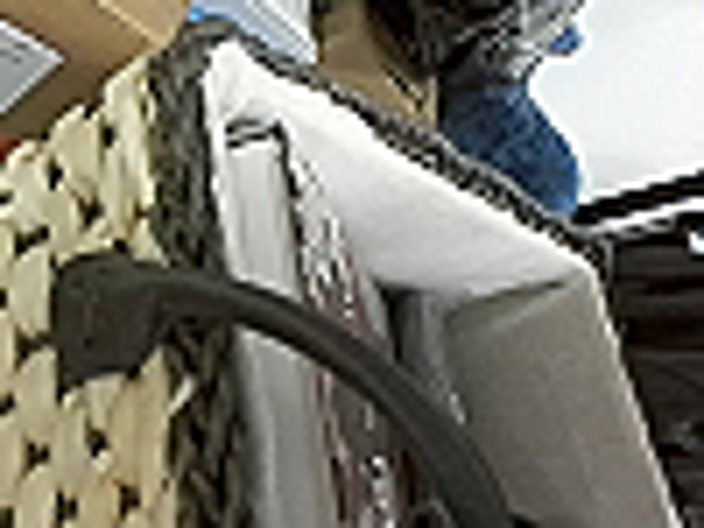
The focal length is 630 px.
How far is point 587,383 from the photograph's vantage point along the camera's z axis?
41.6 cm

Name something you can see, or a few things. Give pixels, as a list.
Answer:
- basket (17, 425)

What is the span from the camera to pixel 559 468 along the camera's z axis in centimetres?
41.4

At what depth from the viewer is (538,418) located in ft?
1.386

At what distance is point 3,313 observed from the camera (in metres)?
0.196
